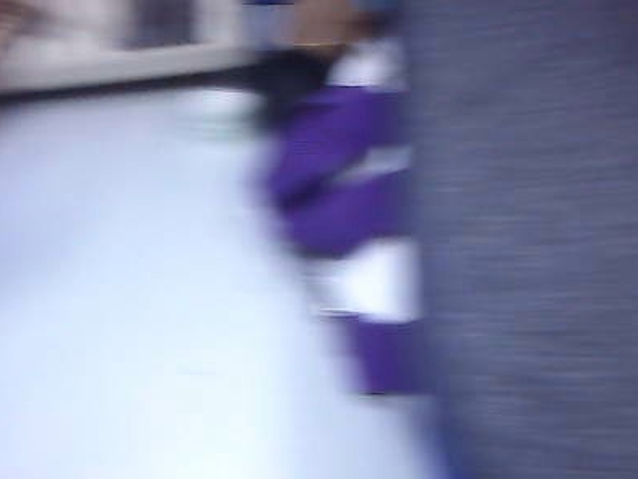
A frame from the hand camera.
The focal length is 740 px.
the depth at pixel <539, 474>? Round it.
Approximately 17 cm
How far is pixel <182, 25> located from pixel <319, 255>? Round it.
Approximately 24 cm
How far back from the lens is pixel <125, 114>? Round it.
Approximately 50 cm
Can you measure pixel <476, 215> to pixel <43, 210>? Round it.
Approximately 25 cm
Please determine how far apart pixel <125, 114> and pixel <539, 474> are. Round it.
Approximately 40 cm
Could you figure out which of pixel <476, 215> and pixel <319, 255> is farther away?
Pixel <319, 255>
